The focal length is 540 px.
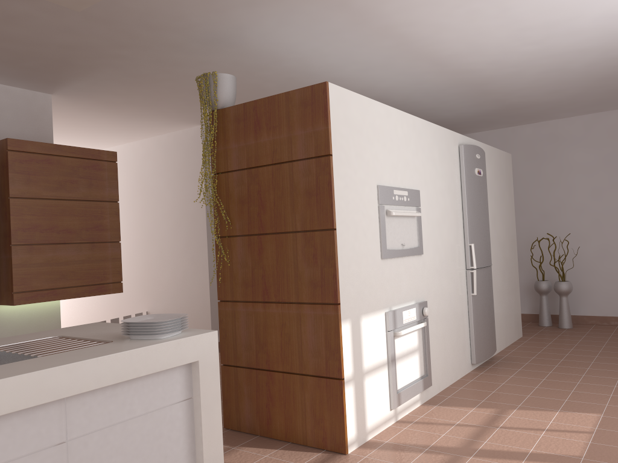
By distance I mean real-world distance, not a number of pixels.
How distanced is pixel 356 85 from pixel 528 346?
10.0ft

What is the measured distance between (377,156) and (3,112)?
2971 mm

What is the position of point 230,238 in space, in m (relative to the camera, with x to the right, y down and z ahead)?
(-0.49, 0.04, 3.30)

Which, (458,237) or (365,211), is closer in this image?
(365,211)

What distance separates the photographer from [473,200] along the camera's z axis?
4.57 m

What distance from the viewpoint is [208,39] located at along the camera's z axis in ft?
11.5

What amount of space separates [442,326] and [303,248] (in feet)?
5.19

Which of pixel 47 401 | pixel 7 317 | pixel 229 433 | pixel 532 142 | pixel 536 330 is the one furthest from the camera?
pixel 532 142

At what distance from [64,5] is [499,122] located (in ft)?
17.3

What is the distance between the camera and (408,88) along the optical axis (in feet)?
16.0

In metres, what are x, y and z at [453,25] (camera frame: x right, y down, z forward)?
(0.94, -1.34, 3.48)

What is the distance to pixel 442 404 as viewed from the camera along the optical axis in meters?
3.60

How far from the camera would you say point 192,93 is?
4.69m

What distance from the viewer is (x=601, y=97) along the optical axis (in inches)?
221

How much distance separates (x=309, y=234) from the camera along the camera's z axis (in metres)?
2.96

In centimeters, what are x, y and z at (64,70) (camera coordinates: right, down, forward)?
(-180, -119, 393)

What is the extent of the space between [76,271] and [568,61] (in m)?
4.28

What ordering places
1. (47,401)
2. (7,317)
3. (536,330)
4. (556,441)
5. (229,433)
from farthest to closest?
(536,330) > (7,317) > (229,433) > (556,441) > (47,401)

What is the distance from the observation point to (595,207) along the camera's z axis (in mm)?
6330

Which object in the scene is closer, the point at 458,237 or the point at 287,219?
the point at 287,219

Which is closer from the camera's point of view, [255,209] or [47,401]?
[47,401]

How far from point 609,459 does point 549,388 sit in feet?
4.15

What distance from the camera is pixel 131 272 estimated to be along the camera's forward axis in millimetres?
6637
